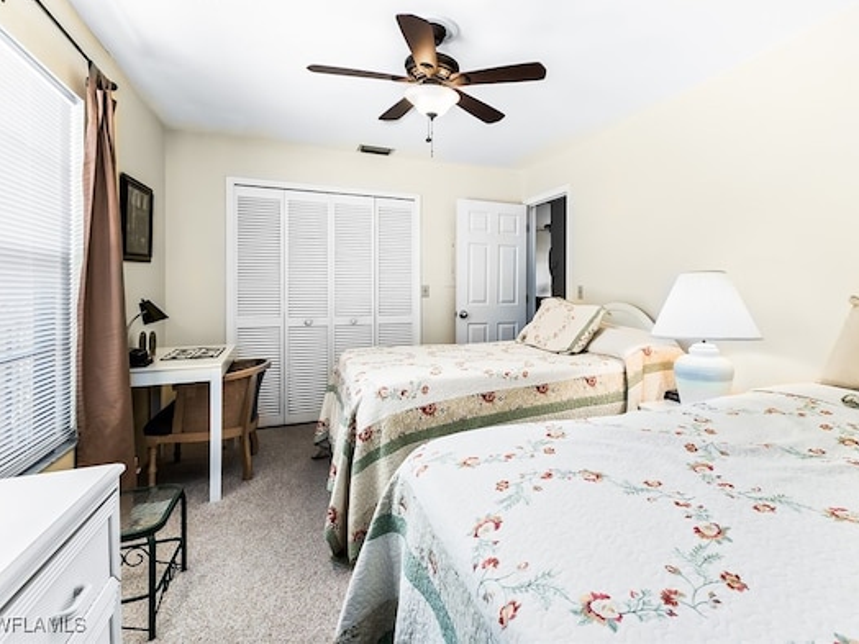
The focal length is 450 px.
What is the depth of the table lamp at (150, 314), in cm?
289.3
